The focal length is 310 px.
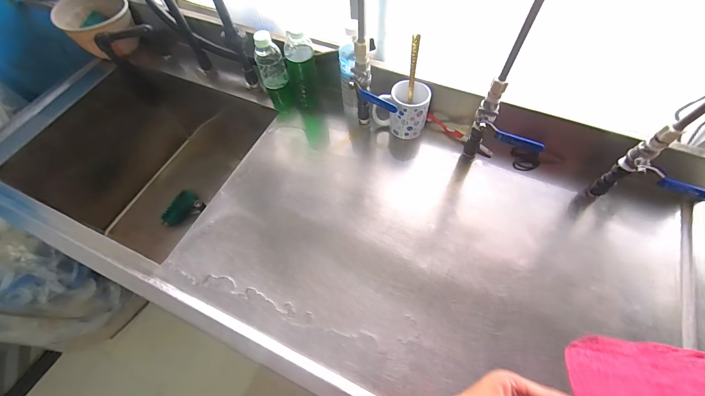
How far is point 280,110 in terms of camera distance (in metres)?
0.793

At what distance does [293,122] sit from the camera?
2.677ft

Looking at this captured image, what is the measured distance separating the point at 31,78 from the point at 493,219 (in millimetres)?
1287

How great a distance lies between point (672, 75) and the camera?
508 millimetres

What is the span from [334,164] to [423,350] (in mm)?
585

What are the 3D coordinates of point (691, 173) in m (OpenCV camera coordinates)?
(0.683, -0.049, 0.618)

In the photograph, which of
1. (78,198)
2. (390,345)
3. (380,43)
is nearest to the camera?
(390,345)

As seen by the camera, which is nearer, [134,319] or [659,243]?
[659,243]

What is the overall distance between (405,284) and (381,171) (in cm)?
35.5

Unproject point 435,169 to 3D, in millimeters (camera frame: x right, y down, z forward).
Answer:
(203, -68, 759)

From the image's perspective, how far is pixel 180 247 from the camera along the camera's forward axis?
615 mm

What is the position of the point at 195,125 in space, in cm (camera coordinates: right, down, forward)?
(-57.5, -26.7, 116.9)

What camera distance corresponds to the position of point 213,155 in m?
1.169

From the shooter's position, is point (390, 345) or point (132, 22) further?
point (132, 22)

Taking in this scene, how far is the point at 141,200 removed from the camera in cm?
105.6

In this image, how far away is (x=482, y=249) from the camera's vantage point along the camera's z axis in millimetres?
582

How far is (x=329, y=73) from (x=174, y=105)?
1.940 feet

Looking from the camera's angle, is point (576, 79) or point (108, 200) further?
point (108, 200)

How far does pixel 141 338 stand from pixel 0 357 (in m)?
0.525

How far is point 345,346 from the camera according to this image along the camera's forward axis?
0.516 metres

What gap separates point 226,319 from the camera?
54.1 centimetres

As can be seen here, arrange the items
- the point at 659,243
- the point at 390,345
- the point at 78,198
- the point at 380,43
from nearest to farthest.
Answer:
the point at 390,345 < the point at 659,243 < the point at 380,43 < the point at 78,198

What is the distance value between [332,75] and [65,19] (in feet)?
2.403
